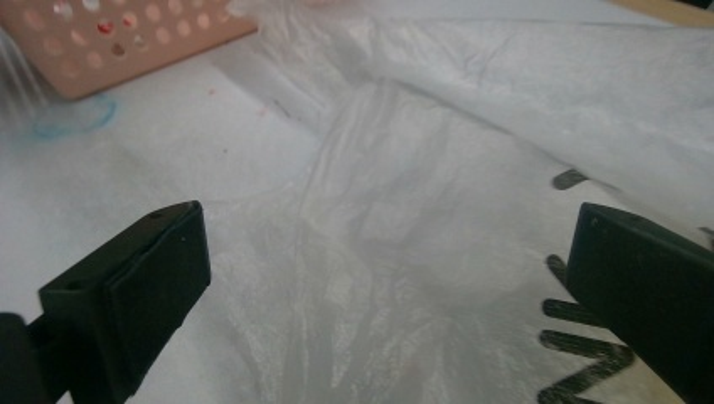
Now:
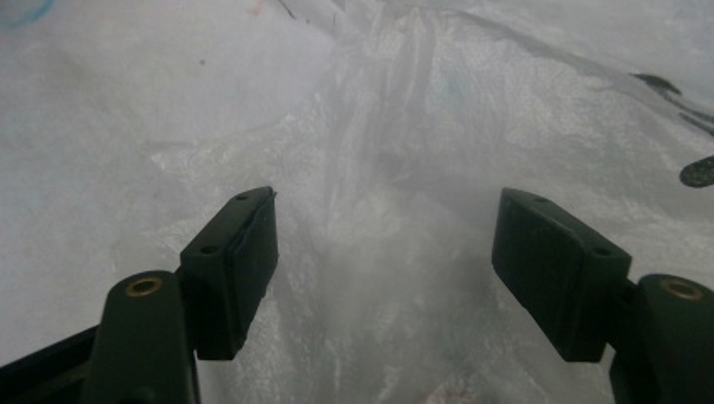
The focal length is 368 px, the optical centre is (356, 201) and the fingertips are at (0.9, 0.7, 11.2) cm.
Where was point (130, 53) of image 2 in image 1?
[173, 146]
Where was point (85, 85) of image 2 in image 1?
[141, 170]
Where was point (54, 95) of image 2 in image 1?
[119, 178]
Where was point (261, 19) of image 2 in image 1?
[266, 119]
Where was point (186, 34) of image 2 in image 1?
[212, 132]
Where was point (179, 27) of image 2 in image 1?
[207, 127]
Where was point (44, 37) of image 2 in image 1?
[109, 138]
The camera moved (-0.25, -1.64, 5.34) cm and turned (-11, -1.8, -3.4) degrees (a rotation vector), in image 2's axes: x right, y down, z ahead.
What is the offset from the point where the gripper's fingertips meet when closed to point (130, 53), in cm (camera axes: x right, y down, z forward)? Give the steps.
Same point in image 1: (173, 146)
Lens distortion: small
Corrected for the turn = (173, 146) rotated by (11, 1.8, 3.4) degrees = (184, 61)
Disparity in x = 184 − 130 = 54 px
Pixels from centre = 184 − 356 = -172 px
Depth = (focal length × move right − pixels from centre × move ahead) / disparity = (368 × (-0.25) − (-172) × 5.34) / 54 = (-92 − (-918.48)) / 54 = 826.48 / 54 = 15.3 cm
Right of the camera ≈ -9.5 cm
Down from the camera ≈ -6.3 cm
Offset = (right, down, depth) − fingertips = (-9.5, -6.3, 15.3) − (0.9, 0.7, 11.2) = (-10.4, -7.0, 4.1) cm
Is that point where the fingertips would close? no
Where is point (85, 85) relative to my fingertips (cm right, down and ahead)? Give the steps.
Same point in image 1: (141, 170)
Lens distortion: small
Corrected for the turn = (141, 170) rotated by (11, 1.8, 3.4) degrees = (153, 85)
Disparity in x = 153 − 85 = 68 px
Pixels from centre = 153 − 356 = -203 px
Depth = (focal length × move right − pixels from centre × move ahead) / disparity = (368 × (-0.25) − (-203) × 5.34) / 68 = (-92 − (-1084.02)) / 68 = 992.02 / 68 = 14.6 cm
Right of the camera ≈ -10.9 cm
Down from the camera ≈ -4.7 cm
Offset = (right, down, depth) − fingertips = (-10.9, -4.7, 14.6) − (0.9, 0.7, 11.2) = (-11.8, -5.4, 3.4) cm
Is that point where the fingertips would close? no
